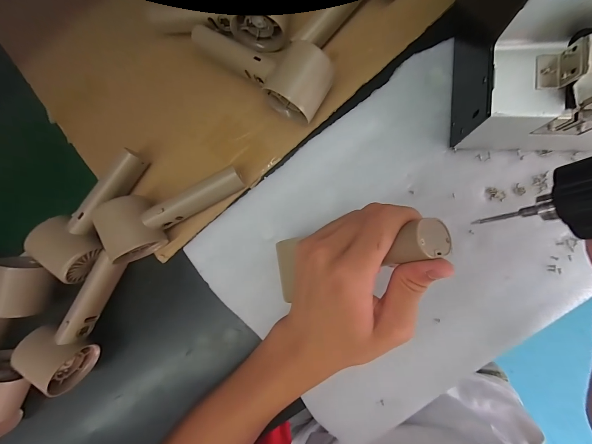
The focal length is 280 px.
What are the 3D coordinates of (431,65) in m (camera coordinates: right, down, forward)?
(0.140, -0.161, 0.290)

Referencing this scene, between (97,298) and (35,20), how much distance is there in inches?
15.96

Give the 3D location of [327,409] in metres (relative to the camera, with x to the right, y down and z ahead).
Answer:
(0.032, 0.189, 0.283)

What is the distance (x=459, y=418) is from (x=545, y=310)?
16.6 cm

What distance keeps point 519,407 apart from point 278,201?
41.3cm

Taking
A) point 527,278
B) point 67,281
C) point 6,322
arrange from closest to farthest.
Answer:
point 527,278
point 67,281
point 6,322

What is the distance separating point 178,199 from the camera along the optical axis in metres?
0.285

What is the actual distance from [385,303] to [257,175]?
20.1 cm

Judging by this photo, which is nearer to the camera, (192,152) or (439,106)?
(439,106)

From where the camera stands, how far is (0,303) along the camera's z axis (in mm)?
307

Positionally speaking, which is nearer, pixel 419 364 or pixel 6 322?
pixel 419 364

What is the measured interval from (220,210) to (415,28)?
0.939ft

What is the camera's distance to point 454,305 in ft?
0.896

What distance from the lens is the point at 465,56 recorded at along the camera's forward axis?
0.923 ft

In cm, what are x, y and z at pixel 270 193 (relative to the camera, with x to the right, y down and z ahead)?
(-2.8, -3.1, 30.9)

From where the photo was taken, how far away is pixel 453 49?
0.286 metres

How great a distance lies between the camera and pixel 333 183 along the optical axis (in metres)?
0.295

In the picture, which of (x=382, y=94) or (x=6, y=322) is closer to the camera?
(x=382, y=94)

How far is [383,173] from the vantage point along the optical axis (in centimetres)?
29.1

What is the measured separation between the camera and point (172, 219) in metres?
0.293

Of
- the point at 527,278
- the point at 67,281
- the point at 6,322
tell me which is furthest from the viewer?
the point at 6,322

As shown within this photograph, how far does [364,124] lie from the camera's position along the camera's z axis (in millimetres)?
295

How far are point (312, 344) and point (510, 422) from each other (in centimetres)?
34.7
